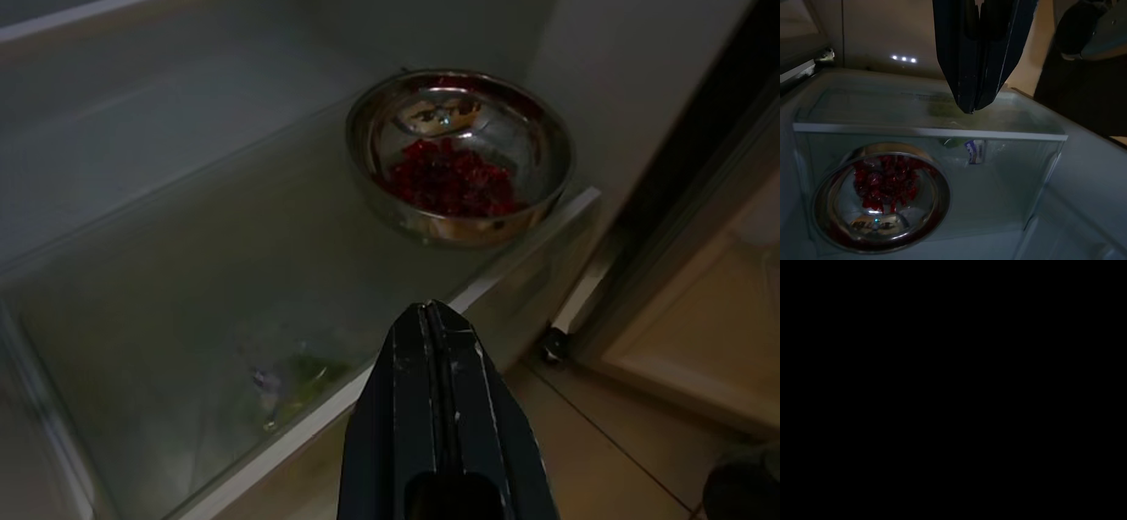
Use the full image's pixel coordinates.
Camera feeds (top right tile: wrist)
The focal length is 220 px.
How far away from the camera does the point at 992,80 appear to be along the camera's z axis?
0.272 feet

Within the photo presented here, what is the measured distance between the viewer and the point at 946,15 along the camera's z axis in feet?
0.221

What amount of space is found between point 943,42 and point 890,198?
1.147 feet

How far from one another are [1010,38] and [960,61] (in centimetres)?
1.8

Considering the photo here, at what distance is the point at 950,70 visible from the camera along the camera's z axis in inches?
3.19

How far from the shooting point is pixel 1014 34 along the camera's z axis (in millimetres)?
69

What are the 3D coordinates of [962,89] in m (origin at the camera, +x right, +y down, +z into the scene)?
(0.004, -0.015, 0.086)

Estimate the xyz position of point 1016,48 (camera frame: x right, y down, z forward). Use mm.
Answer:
(21, -27, 74)

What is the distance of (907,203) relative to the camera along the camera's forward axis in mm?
389

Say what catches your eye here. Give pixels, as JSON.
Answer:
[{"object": "bowl", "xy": [880, 195]}]

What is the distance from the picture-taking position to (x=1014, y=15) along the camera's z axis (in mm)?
66

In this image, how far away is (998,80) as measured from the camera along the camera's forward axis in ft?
0.276

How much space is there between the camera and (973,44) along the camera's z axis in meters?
0.070

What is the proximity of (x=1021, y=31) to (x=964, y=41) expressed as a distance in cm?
1.8
